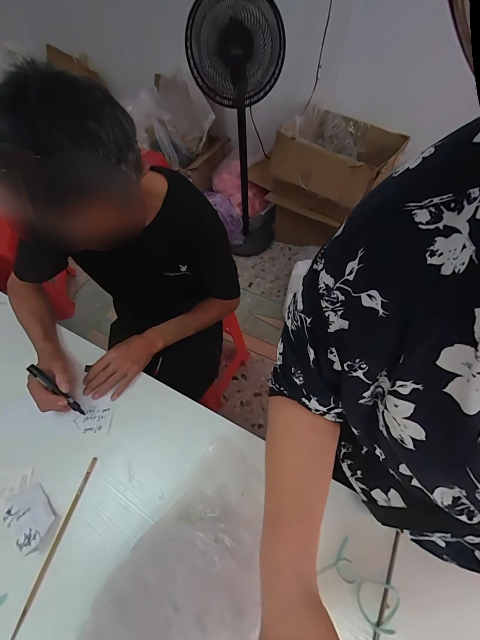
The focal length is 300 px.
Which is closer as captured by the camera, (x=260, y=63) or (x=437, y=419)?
(x=437, y=419)

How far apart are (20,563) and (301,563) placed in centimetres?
45.1

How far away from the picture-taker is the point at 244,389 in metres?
1.371

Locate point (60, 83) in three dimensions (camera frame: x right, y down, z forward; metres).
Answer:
(-0.199, -0.262, 0.323)

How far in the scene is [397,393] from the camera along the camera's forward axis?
0.788 feet

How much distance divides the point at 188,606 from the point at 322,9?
75.41 inches

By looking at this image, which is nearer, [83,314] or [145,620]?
[145,620]

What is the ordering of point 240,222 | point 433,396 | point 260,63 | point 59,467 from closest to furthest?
1. point 433,396
2. point 59,467
3. point 260,63
4. point 240,222

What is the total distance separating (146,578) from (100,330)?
133.2 centimetres

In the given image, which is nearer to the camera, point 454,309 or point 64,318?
point 454,309

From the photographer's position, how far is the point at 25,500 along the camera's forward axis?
1.639 ft

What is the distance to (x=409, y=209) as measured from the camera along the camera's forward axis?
191 millimetres

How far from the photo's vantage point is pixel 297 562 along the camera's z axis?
0.270m

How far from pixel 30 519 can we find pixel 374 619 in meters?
0.518

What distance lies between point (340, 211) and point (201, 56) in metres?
0.804

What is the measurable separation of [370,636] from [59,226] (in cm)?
67.8

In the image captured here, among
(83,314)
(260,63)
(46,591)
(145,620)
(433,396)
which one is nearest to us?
(433,396)

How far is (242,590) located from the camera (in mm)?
379

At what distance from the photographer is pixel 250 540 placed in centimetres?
43.1

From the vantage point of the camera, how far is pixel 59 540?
1.556ft

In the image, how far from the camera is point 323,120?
151.3 cm

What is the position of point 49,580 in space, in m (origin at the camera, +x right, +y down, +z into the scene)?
(-0.276, 0.378, 0.454)

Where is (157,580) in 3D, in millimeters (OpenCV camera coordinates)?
(-105, 331, 394)
